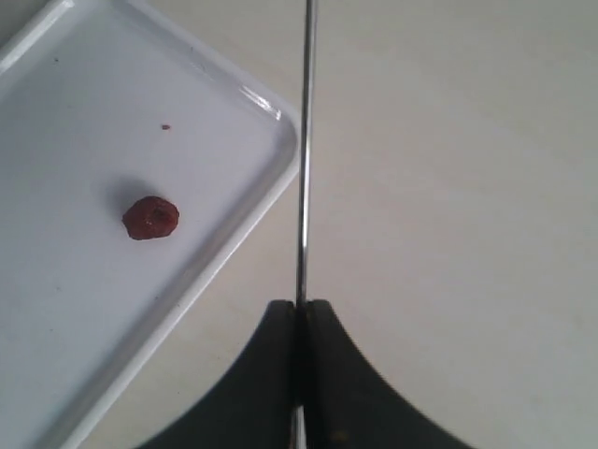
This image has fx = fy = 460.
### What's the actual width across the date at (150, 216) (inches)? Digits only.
1.1

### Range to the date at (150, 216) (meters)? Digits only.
0.242

